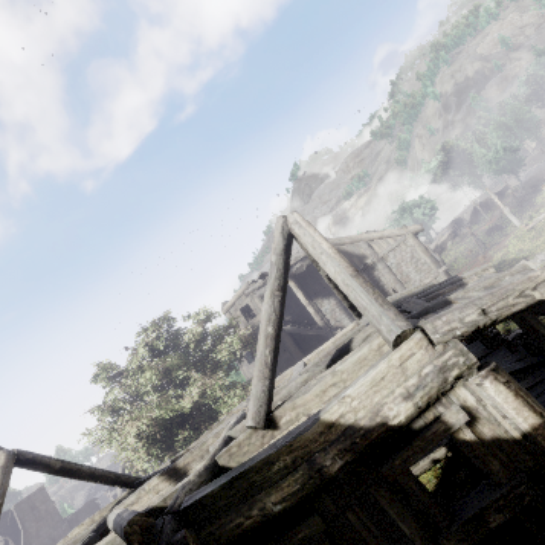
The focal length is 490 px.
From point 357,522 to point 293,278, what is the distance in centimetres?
2484

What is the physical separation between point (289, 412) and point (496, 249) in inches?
1737

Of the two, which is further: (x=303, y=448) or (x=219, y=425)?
(x=219, y=425)

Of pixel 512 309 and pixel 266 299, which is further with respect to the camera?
pixel 266 299

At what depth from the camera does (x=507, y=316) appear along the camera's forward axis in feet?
21.7

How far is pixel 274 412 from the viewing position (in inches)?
367

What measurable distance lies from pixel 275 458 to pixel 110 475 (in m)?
9.86

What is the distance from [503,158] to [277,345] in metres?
75.8

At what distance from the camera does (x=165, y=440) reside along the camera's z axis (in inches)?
958

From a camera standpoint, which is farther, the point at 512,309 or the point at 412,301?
the point at 412,301

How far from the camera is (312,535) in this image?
6653mm

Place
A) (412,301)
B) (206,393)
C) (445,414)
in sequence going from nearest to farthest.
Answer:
(445,414), (412,301), (206,393)

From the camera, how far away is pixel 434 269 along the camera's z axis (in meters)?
29.9

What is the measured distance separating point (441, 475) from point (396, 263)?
17.3 meters

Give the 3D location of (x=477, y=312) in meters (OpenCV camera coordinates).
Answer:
(2.69, 0.54, 6.65)

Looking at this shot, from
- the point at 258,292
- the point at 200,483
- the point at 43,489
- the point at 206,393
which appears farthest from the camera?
the point at 43,489

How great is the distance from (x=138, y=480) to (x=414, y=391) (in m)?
12.1

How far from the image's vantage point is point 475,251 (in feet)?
186

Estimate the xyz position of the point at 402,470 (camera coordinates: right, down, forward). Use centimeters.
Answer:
(169, 263, 649)

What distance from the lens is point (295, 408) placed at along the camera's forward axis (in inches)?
365

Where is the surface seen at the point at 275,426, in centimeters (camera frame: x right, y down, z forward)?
(3, 298, 932)

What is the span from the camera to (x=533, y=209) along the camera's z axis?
173 ft

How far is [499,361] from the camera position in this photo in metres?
13.8
